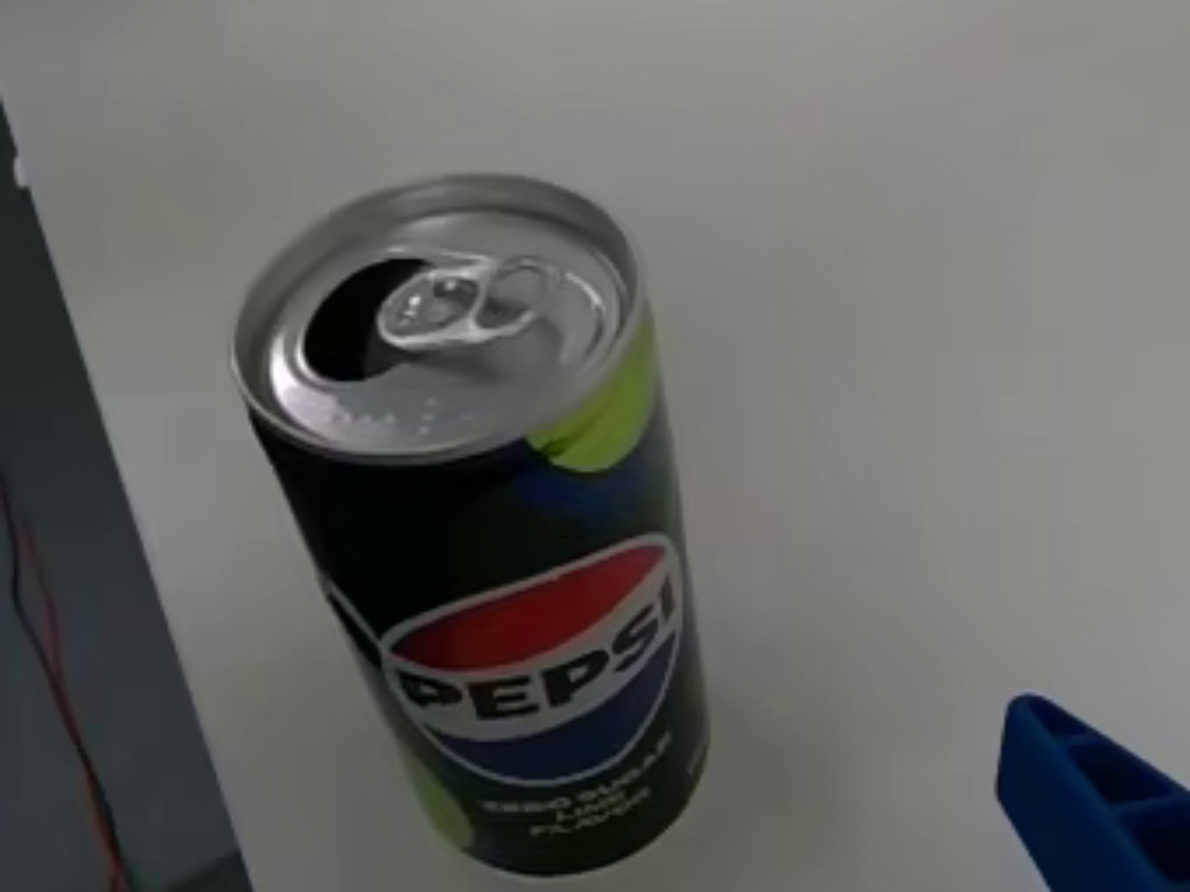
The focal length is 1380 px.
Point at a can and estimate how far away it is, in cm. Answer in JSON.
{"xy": [477, 442], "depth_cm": 15.6}
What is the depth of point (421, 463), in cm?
15.6
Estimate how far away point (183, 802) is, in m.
1.204
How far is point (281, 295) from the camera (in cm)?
18.3
